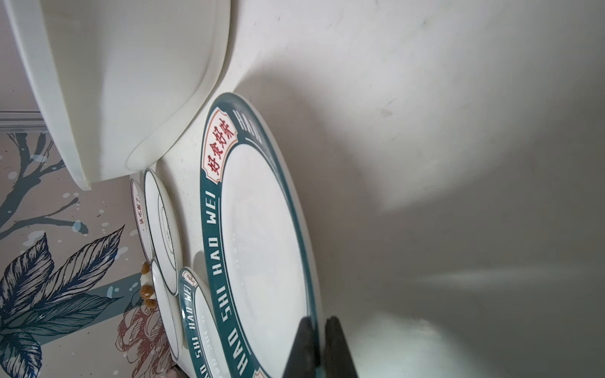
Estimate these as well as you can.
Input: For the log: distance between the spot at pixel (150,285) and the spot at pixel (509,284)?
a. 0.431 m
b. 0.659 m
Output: b.
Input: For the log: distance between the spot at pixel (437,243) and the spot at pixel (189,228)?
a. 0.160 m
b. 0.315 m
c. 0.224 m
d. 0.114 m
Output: b.
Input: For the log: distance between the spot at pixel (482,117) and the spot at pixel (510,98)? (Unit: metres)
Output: 0.006 m.
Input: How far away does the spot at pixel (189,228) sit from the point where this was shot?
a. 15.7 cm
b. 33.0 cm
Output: b.
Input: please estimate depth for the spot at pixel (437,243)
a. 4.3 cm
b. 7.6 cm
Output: b.
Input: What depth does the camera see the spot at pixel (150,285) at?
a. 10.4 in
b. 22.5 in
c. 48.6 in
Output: b.
